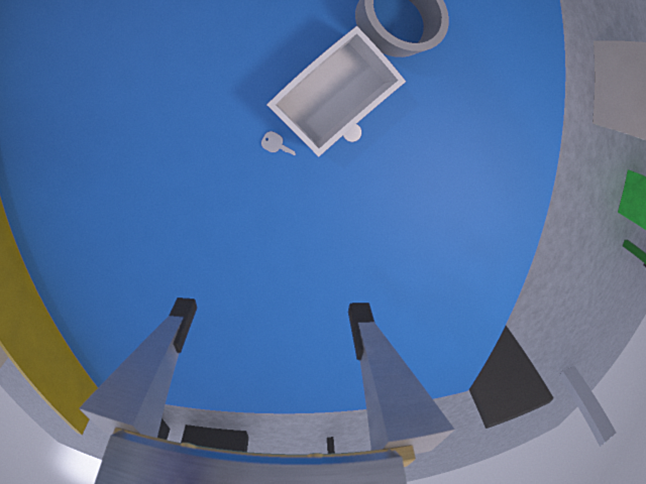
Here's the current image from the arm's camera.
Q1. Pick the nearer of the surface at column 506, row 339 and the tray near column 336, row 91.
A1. The tray near column 336, row 91.

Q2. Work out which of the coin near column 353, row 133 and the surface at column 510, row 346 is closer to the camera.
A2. The coin near column 353, row 133.

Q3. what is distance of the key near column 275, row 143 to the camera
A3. 31.2 centimetres.

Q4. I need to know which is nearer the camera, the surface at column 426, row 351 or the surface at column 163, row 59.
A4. The surface at column 163, row 59.

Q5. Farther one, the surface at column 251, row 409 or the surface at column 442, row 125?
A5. The surface at column 251, row 409.

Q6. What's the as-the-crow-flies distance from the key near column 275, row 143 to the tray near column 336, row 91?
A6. 9.3 centimetres.

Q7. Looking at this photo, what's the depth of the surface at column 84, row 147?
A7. 27.9 centimetres.

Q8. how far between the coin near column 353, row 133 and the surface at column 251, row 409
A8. 60.3 centimetres.

